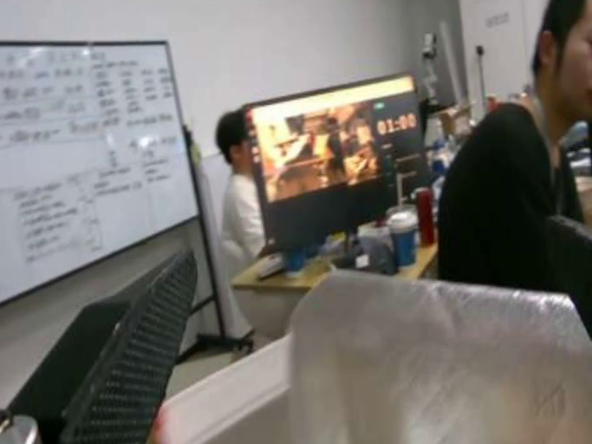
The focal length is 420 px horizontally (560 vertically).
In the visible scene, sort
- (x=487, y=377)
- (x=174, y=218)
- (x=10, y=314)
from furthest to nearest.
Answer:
(x=174, y=218) > (x=10, y=314) > (x=487, y=377)

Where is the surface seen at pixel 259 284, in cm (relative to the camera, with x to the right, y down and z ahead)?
(-12.2, 15.9, 147.2)

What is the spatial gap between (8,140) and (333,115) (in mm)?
1581

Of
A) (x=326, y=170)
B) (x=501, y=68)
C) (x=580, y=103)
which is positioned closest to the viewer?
(x=580, y=103)

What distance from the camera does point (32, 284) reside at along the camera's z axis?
2.094 m

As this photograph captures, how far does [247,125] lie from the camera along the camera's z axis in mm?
1303

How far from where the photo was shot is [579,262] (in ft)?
0.321

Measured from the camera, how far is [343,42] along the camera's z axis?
4605 mm

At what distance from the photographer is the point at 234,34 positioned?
10.915 feet

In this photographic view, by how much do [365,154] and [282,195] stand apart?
0.961 ft

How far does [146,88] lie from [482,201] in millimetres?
2260

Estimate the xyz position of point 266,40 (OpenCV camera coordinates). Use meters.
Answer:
(-0.245, -1.166, 3.610)

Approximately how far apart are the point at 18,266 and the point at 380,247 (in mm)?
1728

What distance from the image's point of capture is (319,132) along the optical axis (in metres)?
1.348

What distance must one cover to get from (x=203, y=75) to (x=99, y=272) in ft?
4.028

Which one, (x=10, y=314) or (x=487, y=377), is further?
(x=10, y=314)

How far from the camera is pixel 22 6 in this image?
7.194ft

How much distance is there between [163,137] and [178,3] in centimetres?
76.1

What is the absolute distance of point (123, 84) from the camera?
2.497 m

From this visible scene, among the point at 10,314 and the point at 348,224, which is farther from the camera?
the point at 10,314

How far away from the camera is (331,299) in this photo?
378 millimetres

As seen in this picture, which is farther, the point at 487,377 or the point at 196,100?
the point at 196,100

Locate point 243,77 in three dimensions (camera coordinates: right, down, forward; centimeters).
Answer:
(-40.6, -86.3, 338.2)
